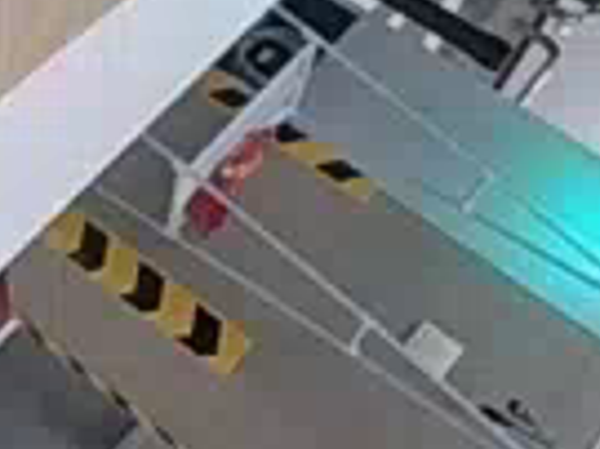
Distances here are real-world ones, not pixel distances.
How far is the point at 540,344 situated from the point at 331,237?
59.9 centimetres

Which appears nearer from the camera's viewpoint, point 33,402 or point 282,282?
point 282,282

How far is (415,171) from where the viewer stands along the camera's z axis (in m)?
2.834

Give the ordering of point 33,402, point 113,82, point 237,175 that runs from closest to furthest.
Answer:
point 113,82 < point 237,175 < point 33,402

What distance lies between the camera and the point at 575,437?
99.10 inches

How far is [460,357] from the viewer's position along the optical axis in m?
2.569

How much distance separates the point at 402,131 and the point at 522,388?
79.2 cm

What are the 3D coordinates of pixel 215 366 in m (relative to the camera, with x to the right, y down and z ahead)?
(-0.218, 0.363, 2.459)

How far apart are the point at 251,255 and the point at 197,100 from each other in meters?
0.538

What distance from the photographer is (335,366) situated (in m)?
2.456

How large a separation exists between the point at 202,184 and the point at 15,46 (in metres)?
1.715

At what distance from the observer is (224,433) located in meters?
2.753

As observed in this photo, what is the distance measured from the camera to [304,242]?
2647mm

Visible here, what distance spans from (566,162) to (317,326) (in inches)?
39.88

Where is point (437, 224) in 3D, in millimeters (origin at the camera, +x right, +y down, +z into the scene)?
(362, 6, 2800)

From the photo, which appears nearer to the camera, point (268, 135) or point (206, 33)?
point (206, 33)

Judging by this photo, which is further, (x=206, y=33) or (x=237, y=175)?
(x=237, y=175)

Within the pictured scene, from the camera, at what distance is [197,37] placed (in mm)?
831

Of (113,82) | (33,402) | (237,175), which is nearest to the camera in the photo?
(113,82)

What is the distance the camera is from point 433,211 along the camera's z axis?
2809 mm

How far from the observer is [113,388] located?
9.984 feet

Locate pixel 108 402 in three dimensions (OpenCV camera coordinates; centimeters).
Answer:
(-113.4, 105.6, 560.6)

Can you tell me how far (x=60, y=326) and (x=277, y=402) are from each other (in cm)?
88.7
